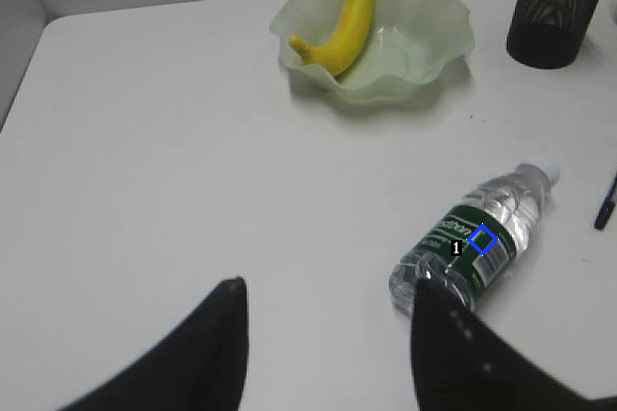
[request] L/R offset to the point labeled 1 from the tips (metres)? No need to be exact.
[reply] For the point labeled 1: 0.11 metres to the right.
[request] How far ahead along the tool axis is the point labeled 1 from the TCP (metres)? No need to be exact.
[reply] 0.22 metres ahead.
